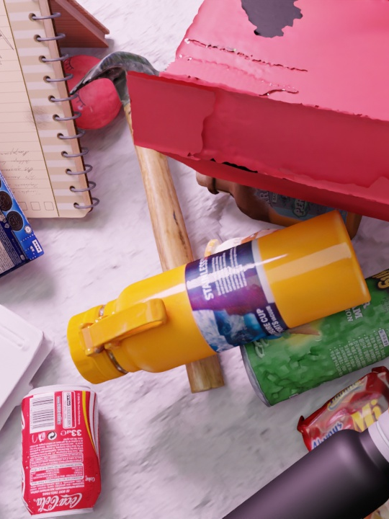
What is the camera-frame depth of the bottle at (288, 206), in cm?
61.0
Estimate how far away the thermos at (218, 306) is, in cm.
51.5
